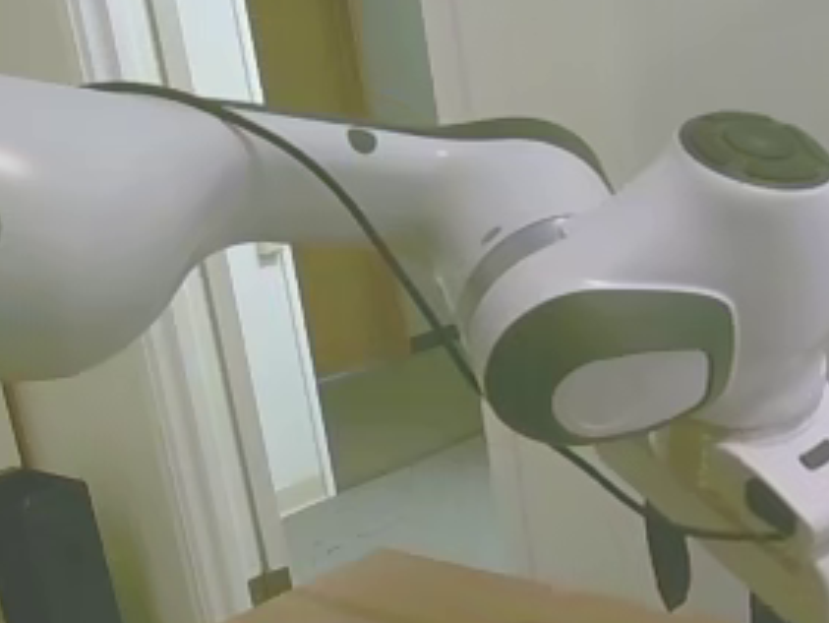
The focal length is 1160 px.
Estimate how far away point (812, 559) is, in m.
0.560
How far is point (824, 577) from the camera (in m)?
0.560
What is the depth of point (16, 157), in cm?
37.8
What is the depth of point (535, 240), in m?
0.498
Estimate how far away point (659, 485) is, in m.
0.665
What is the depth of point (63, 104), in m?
0.403
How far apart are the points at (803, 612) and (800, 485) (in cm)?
8.6
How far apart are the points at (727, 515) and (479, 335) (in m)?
0.195
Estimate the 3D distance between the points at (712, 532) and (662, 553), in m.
0.081
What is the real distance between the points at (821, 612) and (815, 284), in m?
0.174
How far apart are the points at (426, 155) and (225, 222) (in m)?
0.103
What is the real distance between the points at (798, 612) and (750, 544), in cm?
4.2
